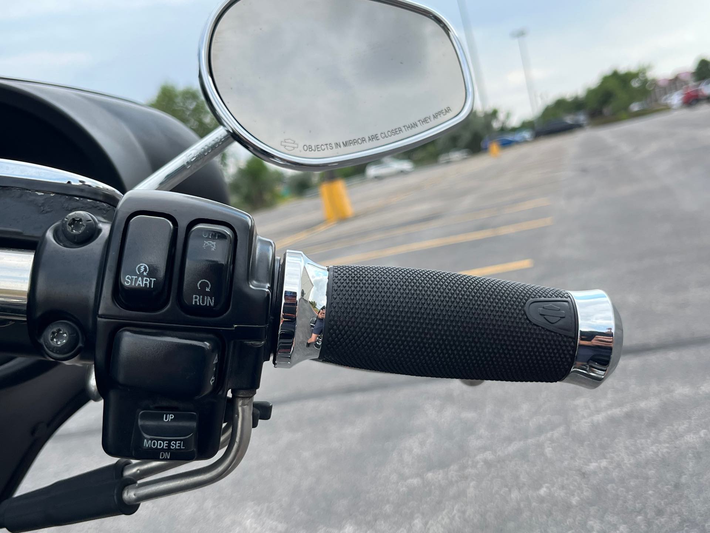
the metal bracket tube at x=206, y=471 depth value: 31cm
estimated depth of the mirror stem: 37cm
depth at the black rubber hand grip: 31cm
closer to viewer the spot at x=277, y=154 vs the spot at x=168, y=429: the spot at x=168, y=429
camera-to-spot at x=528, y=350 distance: 31cm
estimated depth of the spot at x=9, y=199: 30cm
